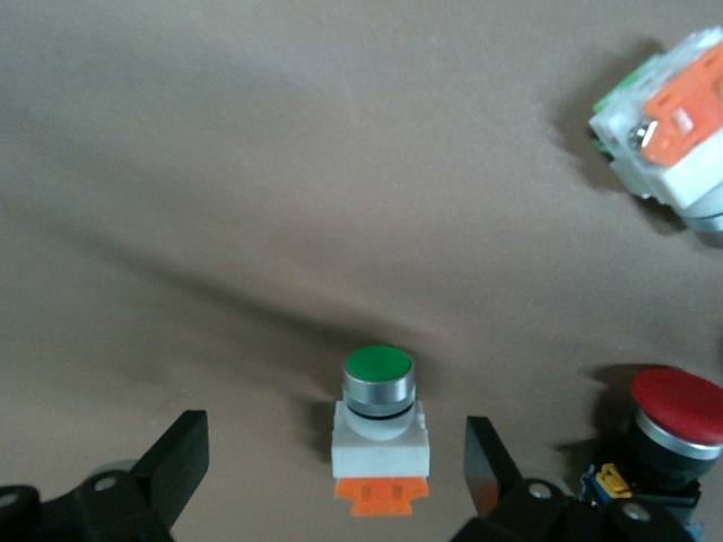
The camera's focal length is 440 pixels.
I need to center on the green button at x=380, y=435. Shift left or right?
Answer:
To center on the green button at x=380, y=435, the arm must translate right.
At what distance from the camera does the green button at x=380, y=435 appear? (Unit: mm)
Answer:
The green button at x=380, y=435 lies at roughly 156 mm from the camera.
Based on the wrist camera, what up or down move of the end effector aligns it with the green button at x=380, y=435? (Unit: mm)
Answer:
The gripper-frame vertical offset from the gripper line to the green button at x=380, y=435 comes out to 6 mm up.
